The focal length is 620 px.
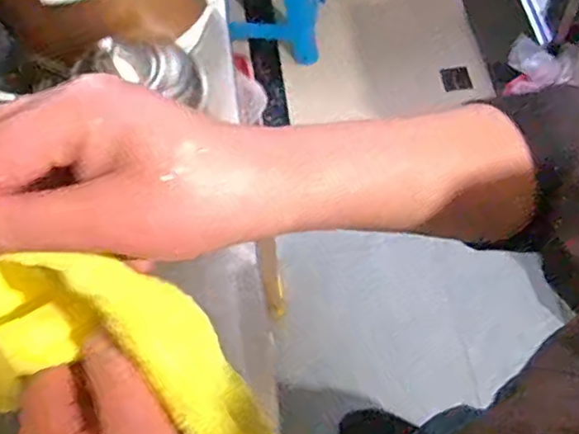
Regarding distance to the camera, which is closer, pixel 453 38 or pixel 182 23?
pixel 182 23

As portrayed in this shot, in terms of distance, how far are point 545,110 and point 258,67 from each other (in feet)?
3.364

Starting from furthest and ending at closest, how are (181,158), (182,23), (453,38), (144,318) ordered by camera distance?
(453,38)
(182,23)
(144,318)
(181,158)

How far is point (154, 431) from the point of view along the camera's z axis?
29.0cm

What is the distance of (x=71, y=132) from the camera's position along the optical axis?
9.45 inches

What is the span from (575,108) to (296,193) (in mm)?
1093

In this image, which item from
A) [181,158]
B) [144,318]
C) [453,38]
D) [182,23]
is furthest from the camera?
[453,38]

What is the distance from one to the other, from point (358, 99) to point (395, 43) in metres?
0.368

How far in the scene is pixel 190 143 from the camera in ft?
0.783

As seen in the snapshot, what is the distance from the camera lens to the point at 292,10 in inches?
75.17

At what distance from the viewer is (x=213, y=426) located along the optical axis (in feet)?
0.973

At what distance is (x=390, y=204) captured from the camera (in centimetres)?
28.0

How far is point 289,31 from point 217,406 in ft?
5.839

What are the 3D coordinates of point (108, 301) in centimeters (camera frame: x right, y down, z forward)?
(-7.1, 3.4, 27.0)

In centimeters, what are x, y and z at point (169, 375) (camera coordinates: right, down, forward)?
(-5.0, 6.9, 29.0)

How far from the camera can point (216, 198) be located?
24.2 cm

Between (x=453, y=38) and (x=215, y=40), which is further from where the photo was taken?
(x=453, y=38)

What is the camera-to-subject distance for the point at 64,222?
23.7 centimetres

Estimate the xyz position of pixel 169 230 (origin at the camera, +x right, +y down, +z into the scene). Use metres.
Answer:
(-0.043, 0.004, 0.241)

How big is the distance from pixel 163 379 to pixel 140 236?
0.080 metres

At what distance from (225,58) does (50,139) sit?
0.652 meters

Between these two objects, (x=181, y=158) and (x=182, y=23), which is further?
(x=182, y=23)

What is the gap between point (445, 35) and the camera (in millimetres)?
2176
